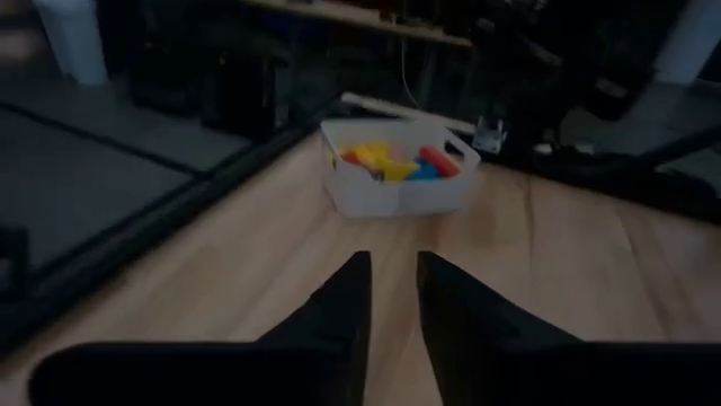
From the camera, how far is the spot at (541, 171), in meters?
Approx. 0.651 m
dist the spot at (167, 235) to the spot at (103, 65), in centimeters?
Approx. 352.9 cm
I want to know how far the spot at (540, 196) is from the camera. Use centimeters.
Approx. 59.2 cm
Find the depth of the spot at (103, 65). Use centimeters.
Approx. 305.1 cm
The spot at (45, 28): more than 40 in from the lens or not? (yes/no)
Yes
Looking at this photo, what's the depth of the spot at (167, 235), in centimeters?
Approx. 39.9 cm
